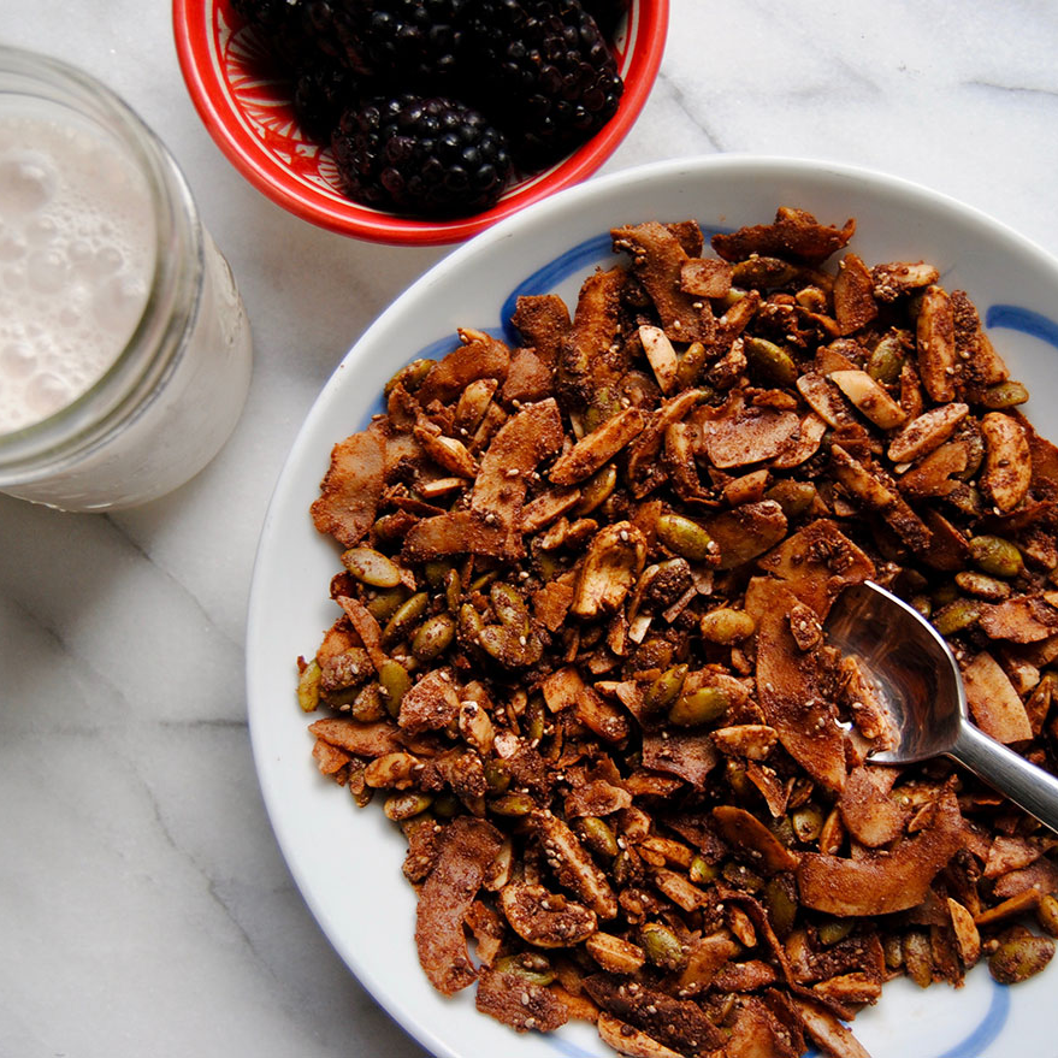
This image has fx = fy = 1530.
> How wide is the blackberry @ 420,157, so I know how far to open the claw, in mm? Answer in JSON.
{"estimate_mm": 20}
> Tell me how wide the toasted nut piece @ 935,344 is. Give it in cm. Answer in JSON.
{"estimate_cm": 0.7}
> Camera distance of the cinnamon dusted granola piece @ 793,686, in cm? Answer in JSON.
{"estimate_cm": 25.9}
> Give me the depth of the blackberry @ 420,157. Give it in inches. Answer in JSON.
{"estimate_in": 10.4}
